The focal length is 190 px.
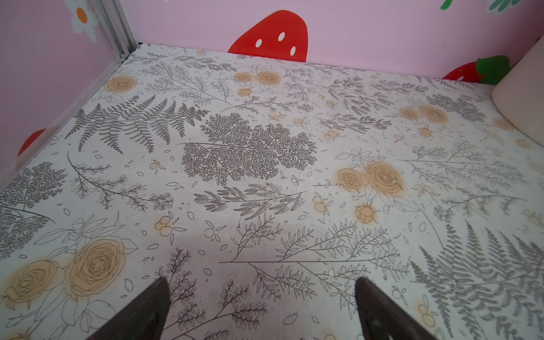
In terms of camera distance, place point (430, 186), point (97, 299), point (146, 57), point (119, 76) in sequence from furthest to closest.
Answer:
point (146, 57) → point (119, 76) → point (430, 186) → point (97, 299)

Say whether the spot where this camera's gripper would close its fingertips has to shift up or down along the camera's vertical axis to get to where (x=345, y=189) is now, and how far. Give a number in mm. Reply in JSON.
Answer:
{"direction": "up", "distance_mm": 40}

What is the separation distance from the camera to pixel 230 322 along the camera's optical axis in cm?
13.3

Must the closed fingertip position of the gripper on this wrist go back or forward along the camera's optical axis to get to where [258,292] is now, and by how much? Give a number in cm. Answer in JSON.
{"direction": "forward", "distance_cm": 5.0}

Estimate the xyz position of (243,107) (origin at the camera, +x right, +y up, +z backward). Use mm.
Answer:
(-29, 92, -264)

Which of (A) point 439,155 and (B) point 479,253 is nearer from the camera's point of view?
(B) point 479,253

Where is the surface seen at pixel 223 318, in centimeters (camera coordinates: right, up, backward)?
(-2.9, -9.2, -13.4)

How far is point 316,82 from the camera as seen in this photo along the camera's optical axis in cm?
31.3

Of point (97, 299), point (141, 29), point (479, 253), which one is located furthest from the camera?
point (141, 29)

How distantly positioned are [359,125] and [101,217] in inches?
12.14

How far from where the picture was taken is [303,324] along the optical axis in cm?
13.5

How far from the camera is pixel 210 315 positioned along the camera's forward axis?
0.13 meters

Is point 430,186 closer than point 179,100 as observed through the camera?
Yes

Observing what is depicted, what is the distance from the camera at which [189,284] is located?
0.14 m

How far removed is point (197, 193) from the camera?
187mm

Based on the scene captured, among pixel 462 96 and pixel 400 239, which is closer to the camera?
pixel 400 239

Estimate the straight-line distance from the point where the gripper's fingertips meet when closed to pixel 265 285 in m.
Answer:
0.06

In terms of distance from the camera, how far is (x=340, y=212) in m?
0.19

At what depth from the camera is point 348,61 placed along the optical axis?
0.38 meters

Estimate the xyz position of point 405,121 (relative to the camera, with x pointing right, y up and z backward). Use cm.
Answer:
(20.5, 7.8, -27.5)

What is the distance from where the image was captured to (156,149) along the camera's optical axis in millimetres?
212

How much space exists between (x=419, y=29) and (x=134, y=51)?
496 mm

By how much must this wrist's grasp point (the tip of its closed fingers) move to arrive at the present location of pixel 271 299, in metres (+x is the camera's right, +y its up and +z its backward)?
(0.006, -0.033, -0.048)

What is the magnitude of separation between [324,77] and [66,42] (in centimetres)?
39.5

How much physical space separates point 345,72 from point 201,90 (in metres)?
0.25

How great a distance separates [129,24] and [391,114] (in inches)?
18.78

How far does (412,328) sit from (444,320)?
0.433ft
